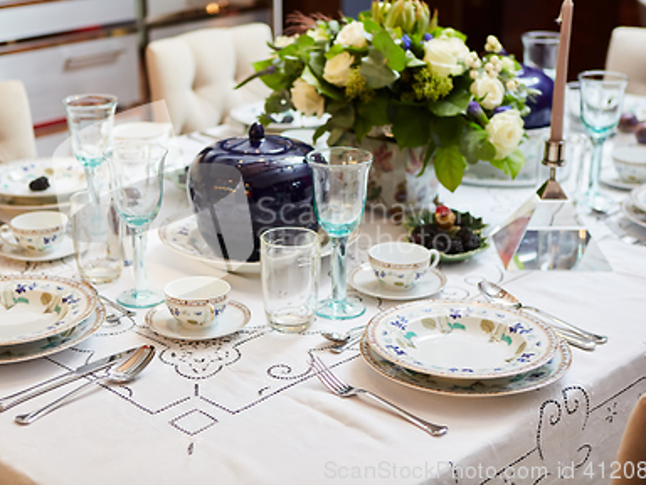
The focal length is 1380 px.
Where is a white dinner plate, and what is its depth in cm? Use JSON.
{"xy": [473, 386], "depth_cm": 167.4}
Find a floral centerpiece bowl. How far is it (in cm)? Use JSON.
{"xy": [401, 91], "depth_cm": 214.2}
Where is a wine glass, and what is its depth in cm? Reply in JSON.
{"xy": [338, 218], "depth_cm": 184.0}
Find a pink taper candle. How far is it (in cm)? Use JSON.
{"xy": [561, 73], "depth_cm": 202.7}
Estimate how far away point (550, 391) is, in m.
1.687
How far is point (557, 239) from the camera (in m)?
2.105
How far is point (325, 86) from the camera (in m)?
2.162
